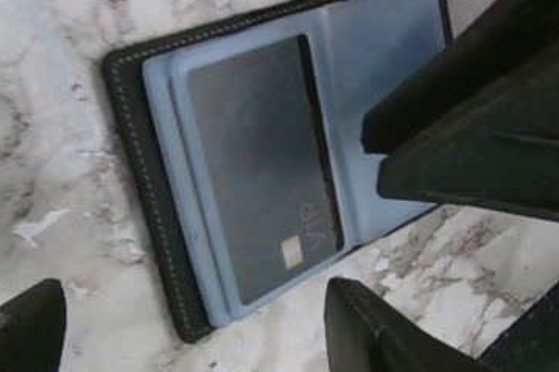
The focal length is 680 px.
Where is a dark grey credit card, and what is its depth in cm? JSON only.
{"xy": [251, 91], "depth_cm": 22.9}
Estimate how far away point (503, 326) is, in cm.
35.4
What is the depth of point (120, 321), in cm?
22.9
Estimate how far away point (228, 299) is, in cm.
23.7
